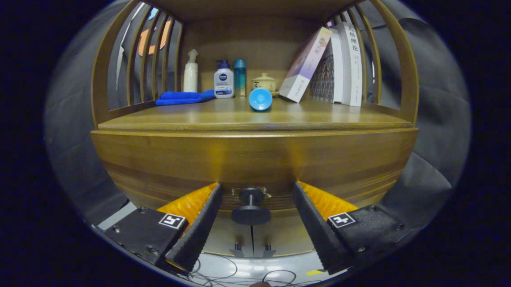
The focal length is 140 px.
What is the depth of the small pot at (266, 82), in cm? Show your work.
True size ≈ 6.9 cm
Edges: (251, 79), (276, 83)
Apparent size = √((276 − 251)² + (83 − 79)²) = 25 px
Depth = focal length × true size / apparent size = 140 × 6.9 / 25 = 38.6 cm
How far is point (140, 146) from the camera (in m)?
0.121
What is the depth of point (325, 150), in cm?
12.9
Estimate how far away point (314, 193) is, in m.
0.111
